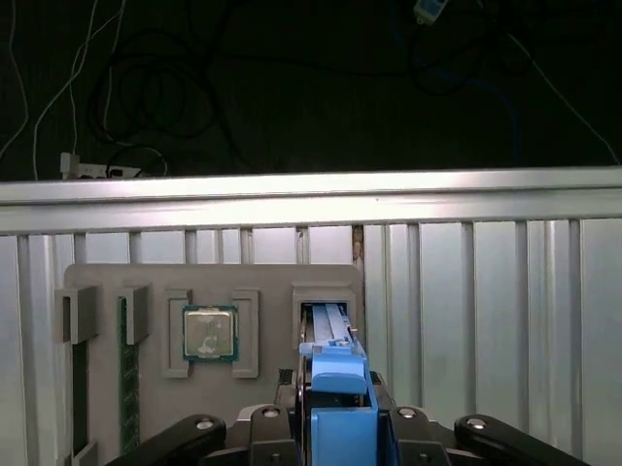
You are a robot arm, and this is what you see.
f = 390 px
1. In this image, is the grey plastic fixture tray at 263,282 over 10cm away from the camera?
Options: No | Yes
Yes
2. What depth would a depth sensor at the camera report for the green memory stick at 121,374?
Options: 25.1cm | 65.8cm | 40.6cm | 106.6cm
25.1cm
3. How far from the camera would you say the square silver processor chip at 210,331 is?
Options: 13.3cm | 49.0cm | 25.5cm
25.5cm
